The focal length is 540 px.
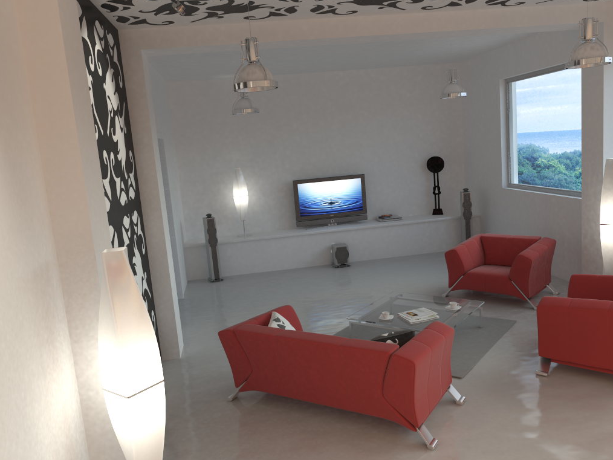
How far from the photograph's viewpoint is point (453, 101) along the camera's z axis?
10.4 m

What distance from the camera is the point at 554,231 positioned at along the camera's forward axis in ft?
25.5

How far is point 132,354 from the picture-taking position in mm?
2692

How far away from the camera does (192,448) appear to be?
410cm

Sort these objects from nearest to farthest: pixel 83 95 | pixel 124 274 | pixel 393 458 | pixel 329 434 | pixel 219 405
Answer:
pixel 124 274 → pixel 83 95 → pixel 393 458 → pixel 329 434 → pixel 219 405

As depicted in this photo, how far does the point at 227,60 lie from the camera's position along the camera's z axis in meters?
7.71

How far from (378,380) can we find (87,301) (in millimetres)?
2083

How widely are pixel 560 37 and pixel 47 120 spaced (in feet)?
22.2

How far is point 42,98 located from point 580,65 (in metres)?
4.59

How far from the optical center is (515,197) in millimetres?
8739

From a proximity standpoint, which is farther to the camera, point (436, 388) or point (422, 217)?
point (422, 217)

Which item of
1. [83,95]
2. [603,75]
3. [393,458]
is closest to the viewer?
[83,95]

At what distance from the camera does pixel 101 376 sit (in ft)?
9.16

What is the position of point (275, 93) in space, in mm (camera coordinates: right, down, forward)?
(-562, -2514, 9864)

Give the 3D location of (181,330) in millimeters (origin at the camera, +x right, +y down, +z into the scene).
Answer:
(-1461, 1176, 6245)

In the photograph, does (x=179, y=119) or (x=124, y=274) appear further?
(x=179, y=119)

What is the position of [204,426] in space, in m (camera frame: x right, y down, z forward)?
(-0.84, 1.62, 4.42)

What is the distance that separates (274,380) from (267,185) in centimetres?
601

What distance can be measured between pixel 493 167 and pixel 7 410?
28.5ft

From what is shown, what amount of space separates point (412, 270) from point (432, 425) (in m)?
4.91

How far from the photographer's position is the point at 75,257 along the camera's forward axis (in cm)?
291

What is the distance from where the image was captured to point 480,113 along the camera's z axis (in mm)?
9639

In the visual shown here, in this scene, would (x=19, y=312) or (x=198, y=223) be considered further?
(x=198, y=223)
